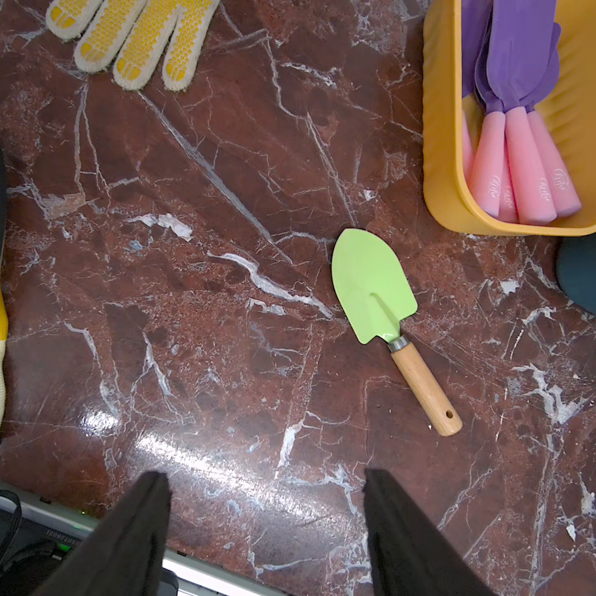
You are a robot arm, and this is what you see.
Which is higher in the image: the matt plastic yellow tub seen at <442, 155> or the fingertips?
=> In the image, the matt plastic yellow tub seen at <442, 155> appears higher than the fingertips.
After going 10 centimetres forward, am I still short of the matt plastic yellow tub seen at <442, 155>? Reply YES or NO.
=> YES
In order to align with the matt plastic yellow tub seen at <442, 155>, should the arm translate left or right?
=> Right, that's it.
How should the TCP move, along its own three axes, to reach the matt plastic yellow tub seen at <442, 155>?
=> It's 15.3 centimetres to the right, 6.0 centimetres up and 24.7 centimetres forward.
